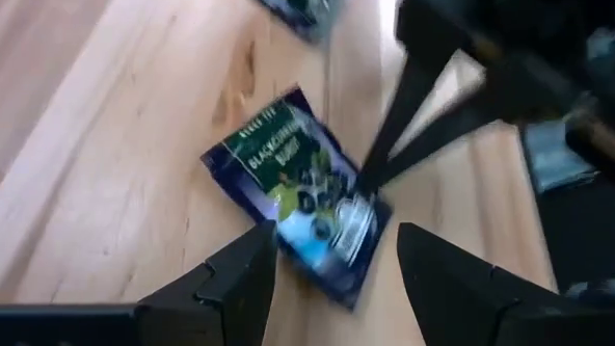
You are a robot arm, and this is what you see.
Q1. How far does the camera sit from point [210, 77] (inches)? Tell me briefly.
A1. Close to 5 inches.

Q2. Less than 6 inches from the camera: is that where point [129, 218] is?
A2. Yes.

Q3. What's the depth of point [406, 235] in this frame (inches)? Tell me briefly.
A3. Point [406, 235] sits about 4 inches away.

Q4. From the camera, how far is point [129, 36] (inches)? Tell me briefly.
A4. 4 inches from the camera.

Q5. What depth does the camera see point [466, 217] at (inches)? Tell me briefly.
A5. It's roughly 8 inches from the lens.

Q6. Report the depth value at point [428, 157]. (in inches) Tell me briefly.
A6. Depth: 5 inches.

Q7. Point [84, 31]: more than 2 inches from the lens or not?
A7. Yes.

